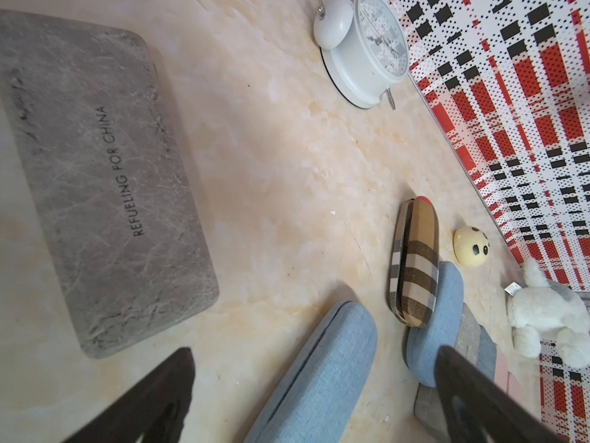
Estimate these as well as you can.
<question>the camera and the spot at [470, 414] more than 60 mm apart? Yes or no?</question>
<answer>Yes</answer>
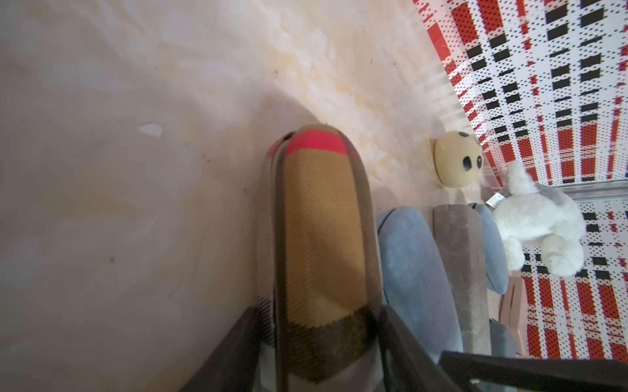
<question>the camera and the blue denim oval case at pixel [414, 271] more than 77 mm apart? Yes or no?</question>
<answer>Yes</answer>
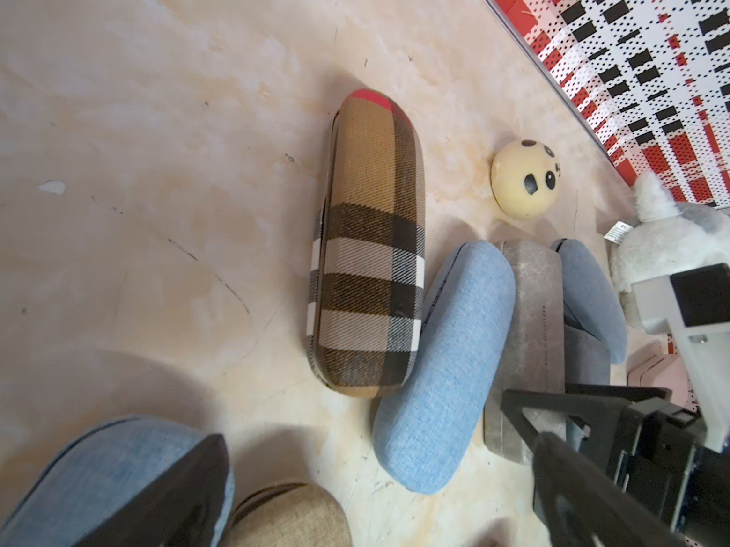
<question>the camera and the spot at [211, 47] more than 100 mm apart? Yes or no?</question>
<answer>Yes</answer>
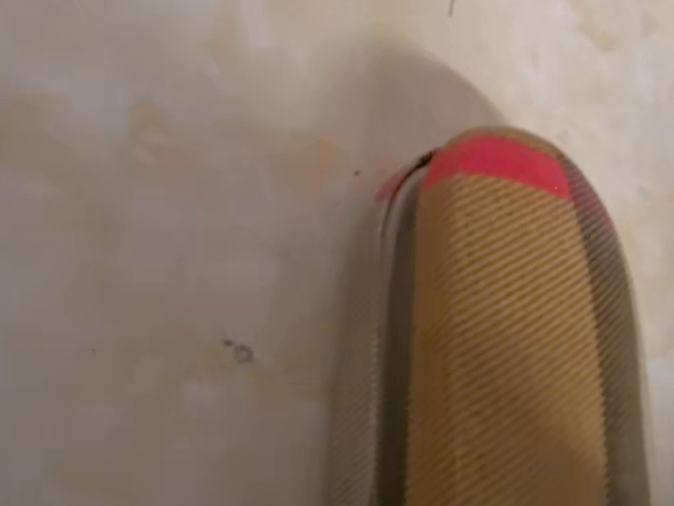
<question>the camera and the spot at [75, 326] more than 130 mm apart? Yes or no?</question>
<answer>No</answer>
